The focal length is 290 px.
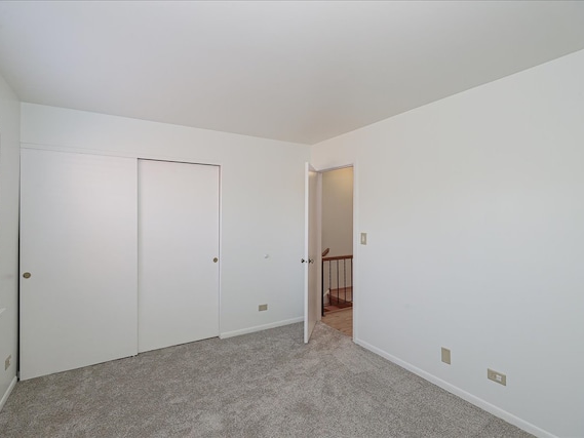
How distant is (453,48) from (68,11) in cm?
212

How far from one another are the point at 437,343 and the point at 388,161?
1.77 meters

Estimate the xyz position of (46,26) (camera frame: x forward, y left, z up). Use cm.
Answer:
(157, 132, 104)

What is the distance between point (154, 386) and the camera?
251 centimetres

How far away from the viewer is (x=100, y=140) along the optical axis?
290 cm

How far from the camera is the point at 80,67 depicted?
79.1 inches

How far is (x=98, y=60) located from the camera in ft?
6.28

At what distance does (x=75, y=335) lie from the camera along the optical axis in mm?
2792

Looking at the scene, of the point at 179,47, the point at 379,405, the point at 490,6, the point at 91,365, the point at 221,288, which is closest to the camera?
the point at 490,6

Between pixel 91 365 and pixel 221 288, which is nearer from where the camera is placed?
pixel 91 365

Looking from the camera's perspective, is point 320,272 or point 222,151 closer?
point 222,151

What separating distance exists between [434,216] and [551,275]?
90 centimetres

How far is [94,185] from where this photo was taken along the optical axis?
2.87m

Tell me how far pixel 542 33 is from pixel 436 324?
2188 mm

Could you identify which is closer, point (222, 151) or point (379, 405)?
point (379, 405)

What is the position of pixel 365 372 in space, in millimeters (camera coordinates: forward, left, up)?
(2754, -691, -1441)

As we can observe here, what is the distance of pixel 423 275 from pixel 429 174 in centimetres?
92

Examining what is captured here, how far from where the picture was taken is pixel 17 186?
8.38 ft

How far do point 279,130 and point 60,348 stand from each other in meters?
3.14

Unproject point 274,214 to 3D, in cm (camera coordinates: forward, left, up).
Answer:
(394, 23, 5)

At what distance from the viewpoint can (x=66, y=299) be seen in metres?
2.75

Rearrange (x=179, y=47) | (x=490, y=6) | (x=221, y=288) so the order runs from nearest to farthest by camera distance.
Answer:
(x=490, y=6) → (x=179, y=47) → (x=221, y=288)

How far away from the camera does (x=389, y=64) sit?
6.47ft
